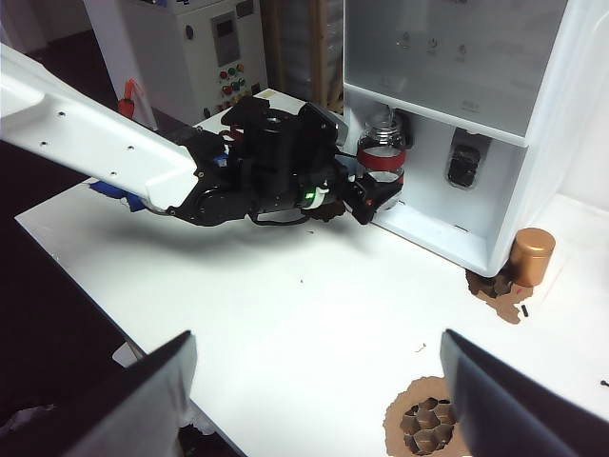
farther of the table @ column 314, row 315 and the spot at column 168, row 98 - The spot at column 168, row 98.
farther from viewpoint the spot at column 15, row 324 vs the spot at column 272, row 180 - The spot at column 15, row 324.
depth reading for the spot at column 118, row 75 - 2281 mm.
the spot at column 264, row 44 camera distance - 2275 mm.
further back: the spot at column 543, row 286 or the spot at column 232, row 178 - The spot at column 543, row 286.
